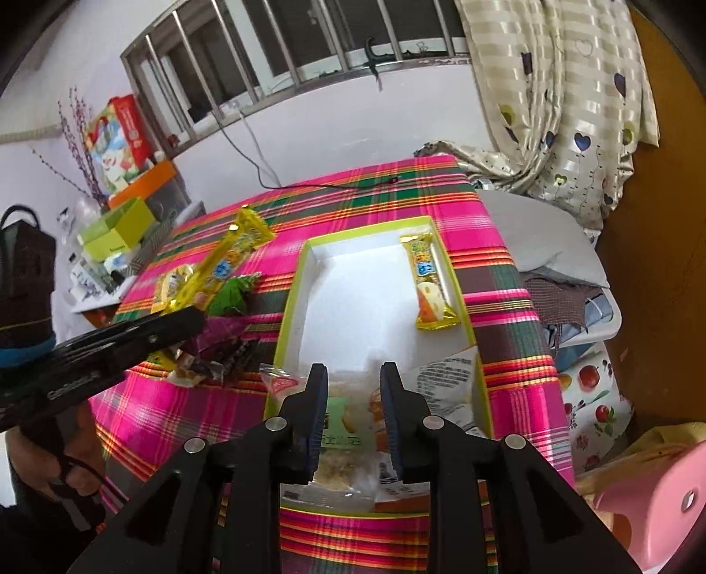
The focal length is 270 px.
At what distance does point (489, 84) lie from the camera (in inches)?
16.34

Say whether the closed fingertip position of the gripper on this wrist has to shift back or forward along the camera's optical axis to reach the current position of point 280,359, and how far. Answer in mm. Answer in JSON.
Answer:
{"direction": "forward", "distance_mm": 89}

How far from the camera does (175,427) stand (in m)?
0.230

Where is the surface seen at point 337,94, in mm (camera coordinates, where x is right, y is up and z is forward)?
(-39, 550, 572)

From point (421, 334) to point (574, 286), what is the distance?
0.530 metres

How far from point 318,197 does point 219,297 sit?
0.288 meters

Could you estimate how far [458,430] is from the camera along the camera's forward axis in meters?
0.072

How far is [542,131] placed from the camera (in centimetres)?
43.8

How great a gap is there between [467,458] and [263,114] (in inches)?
34.13

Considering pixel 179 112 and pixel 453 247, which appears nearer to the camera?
pixel 453 247

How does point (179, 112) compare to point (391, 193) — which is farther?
point (179, 112)

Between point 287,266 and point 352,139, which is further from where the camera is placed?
point 352,139

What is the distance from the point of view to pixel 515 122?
1.510 feet

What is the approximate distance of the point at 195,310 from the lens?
0.152 metres

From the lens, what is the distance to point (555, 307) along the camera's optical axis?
0.454m

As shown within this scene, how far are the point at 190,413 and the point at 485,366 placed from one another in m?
0.293

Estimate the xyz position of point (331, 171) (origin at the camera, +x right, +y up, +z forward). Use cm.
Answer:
(-6.2, 38.9, 75.0)

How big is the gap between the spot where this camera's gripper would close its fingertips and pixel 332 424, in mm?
43

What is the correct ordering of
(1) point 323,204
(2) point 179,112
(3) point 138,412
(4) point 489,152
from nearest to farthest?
(3) point 138,412 → (1) point 323,204 → (4) point 489,152 → (2) point 179,112

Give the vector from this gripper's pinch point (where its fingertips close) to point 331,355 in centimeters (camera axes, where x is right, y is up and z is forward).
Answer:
(-2.0, -1.3, 11.1)

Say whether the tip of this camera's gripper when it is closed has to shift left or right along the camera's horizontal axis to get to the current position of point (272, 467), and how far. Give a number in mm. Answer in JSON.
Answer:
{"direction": "left", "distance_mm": 23}

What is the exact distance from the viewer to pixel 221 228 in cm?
54.1

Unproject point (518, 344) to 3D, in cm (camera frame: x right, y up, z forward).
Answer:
(14.0, -3.7, 19.5)

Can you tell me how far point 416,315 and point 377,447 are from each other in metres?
0.135

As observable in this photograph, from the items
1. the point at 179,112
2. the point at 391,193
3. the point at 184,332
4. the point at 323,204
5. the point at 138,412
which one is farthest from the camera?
the point at 179,112

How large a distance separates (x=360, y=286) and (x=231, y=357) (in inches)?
6.00

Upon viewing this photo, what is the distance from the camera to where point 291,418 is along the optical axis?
8.3cm
